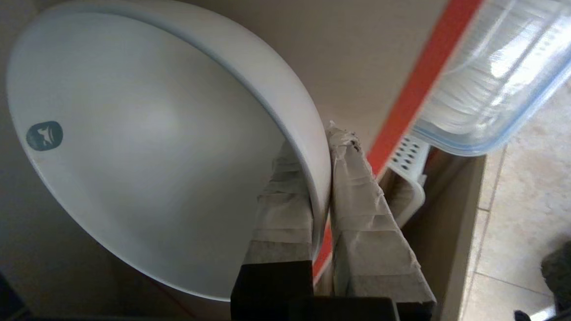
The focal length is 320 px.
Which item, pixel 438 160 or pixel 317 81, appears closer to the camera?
pixel 317 81

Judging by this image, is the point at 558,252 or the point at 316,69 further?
the point at 558,252

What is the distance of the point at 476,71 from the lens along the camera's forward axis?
0.278m

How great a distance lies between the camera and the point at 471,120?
11.78 inches

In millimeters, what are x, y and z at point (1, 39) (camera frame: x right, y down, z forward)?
(-211, -90, 236)

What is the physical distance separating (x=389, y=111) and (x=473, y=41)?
0.695ft

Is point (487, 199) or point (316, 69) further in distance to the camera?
point (487, 199)

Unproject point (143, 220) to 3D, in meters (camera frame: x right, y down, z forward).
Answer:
(-0.069, 0.029, 0.155)

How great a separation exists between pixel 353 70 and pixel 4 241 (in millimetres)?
387

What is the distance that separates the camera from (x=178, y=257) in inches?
6.05

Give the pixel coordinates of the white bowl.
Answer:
(139, 139)

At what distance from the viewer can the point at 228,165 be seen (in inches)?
6.32

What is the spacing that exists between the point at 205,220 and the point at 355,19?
11.4cm

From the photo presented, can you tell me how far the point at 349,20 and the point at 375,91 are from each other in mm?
30

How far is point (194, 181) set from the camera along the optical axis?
6.31 inches

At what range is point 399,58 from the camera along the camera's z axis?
0.378ft

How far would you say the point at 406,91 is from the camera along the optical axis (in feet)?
0.389

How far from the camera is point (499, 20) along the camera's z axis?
10.09 inches
